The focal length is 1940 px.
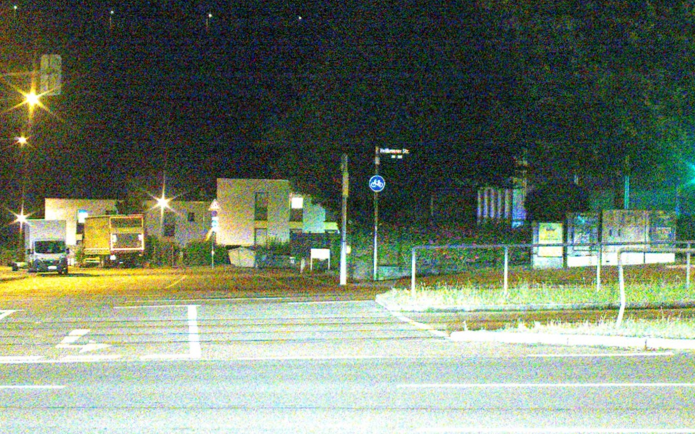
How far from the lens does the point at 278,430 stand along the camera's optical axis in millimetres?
14076

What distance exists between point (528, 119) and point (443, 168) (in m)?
5.54

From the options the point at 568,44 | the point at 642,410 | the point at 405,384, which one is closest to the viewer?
the point at 642,410

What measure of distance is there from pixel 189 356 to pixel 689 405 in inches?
273

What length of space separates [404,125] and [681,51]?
8.76m

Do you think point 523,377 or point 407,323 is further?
point 407,323

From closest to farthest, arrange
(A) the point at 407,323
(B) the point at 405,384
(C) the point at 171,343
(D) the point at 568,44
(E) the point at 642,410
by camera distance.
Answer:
(E) the point at 642,410
(B) the point at 405,384
(C) the point at 171,343
(A) the point at 407,323
(D) the point at 568,44

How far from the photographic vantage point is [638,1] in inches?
1938

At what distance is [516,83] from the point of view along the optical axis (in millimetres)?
56049

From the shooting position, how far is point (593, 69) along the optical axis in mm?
47770

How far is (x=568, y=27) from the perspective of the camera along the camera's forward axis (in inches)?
1938

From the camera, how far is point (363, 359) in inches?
792

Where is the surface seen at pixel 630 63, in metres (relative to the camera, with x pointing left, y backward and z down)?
(-7.08, -48.71, -3.81)

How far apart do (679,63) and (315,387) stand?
3585 centimetres

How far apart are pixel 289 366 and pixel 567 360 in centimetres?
288

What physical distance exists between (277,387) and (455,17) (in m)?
39.6

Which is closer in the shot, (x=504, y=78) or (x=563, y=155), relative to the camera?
(x=563, y=155)

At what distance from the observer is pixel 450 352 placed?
2084cm

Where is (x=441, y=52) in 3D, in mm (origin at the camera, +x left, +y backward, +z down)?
(-2705, -55907, -4687)

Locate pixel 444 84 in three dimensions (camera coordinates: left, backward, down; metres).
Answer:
(-2.74, -54.90, -3.72)

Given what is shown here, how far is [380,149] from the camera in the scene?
183 ft

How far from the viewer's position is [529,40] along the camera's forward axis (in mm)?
56780

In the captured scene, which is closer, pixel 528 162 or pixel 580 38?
pixel 580 38
